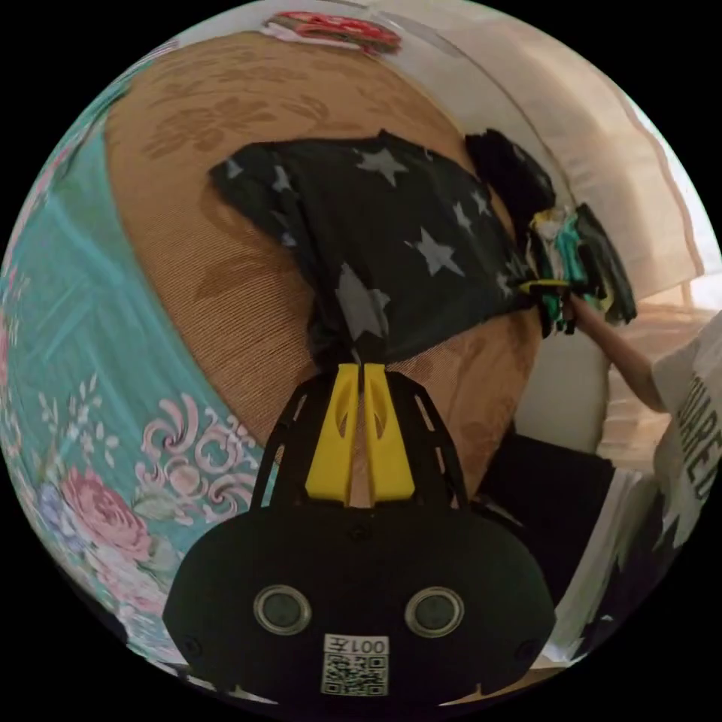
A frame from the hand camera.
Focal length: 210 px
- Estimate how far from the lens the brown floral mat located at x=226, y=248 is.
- 14.3 centimetres
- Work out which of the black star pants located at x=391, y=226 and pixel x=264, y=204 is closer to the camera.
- pixel x=264, y=204
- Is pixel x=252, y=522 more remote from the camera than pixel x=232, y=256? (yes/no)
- no
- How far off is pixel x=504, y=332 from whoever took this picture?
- 35.2 centimetres
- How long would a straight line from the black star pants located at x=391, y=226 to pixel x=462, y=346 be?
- 18.2 centimetres
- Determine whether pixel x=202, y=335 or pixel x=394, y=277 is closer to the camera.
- pixel x=202, y=335
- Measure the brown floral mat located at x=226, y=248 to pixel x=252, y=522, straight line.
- 19.6 centimetres
